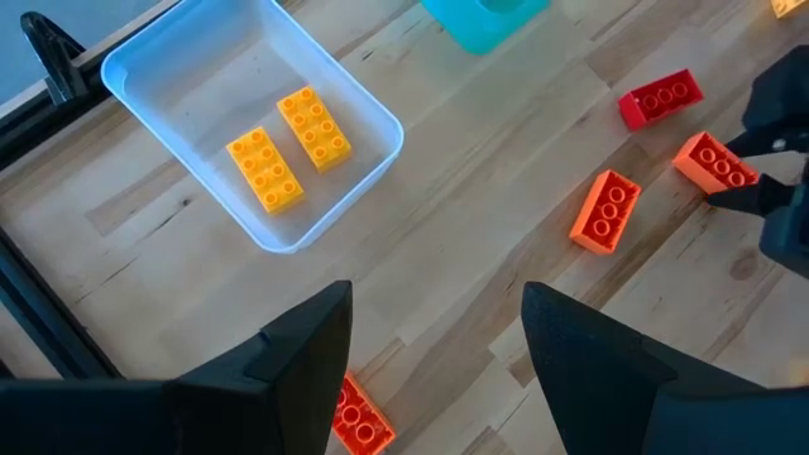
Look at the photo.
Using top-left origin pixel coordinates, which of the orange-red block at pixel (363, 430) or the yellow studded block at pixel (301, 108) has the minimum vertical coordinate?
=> the yellow studded block
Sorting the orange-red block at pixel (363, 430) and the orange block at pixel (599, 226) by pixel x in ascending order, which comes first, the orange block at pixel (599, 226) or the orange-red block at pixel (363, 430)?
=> the orange-red block
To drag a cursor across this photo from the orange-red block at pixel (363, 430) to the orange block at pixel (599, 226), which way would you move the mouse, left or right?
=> right
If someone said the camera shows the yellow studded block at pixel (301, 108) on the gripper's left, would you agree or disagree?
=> agree
